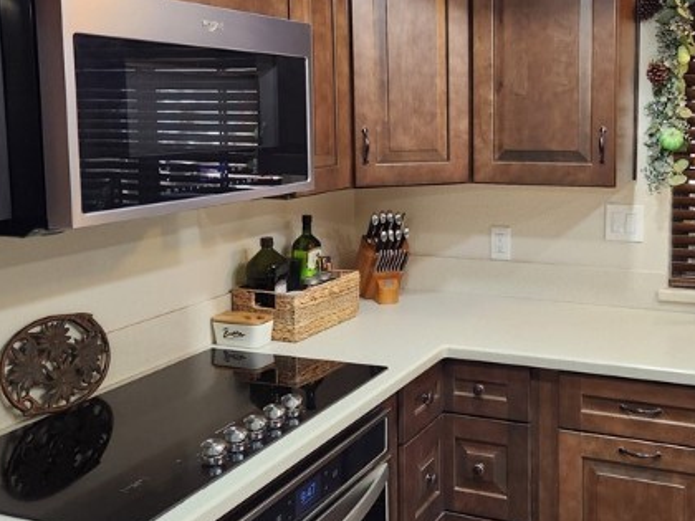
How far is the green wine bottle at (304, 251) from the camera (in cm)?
276.4
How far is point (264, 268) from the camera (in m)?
2.528
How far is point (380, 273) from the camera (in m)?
2.970
